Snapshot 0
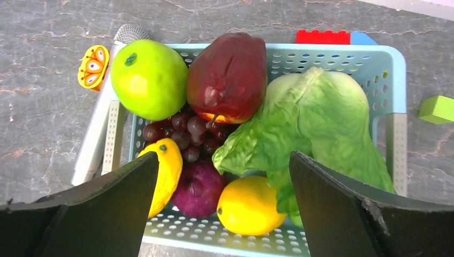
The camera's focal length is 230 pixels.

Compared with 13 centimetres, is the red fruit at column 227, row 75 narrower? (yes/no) Yes
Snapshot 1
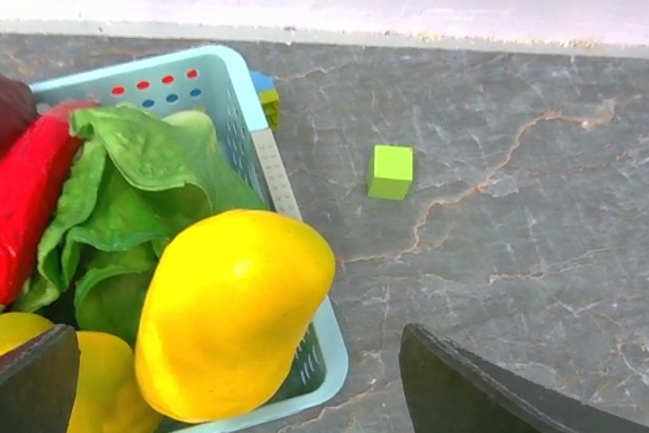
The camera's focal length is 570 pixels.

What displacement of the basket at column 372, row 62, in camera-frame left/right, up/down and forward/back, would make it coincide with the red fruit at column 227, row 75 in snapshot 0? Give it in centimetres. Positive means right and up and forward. -14.9, -2.3, -4.4
